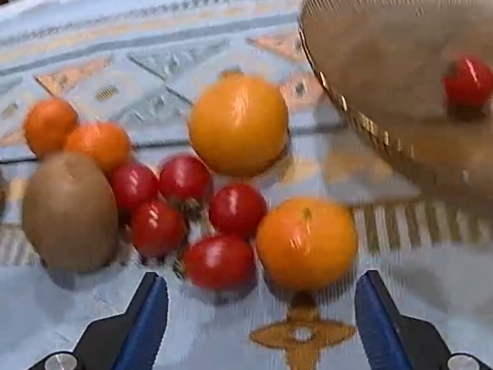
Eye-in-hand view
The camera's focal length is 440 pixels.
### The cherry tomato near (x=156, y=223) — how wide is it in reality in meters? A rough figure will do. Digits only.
0.03

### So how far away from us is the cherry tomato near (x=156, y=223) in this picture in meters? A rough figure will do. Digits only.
0.21

